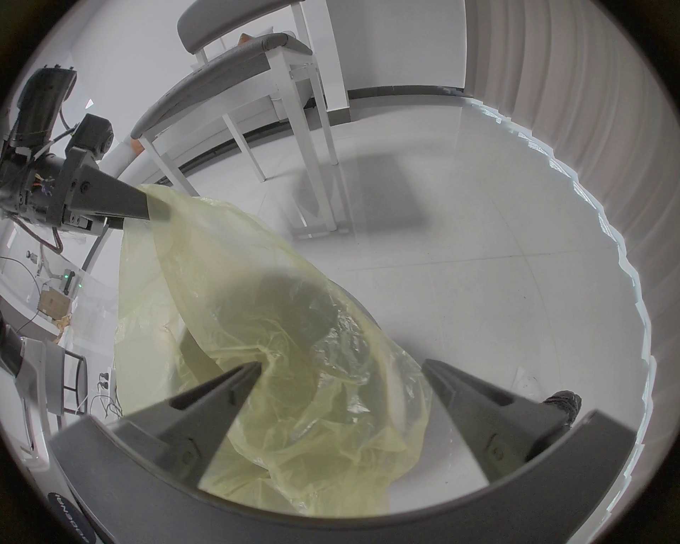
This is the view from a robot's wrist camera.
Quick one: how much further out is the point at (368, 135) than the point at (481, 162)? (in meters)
0.232 meters.
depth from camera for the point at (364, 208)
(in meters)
0.524 meters.
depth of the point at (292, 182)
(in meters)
0.680 meters.
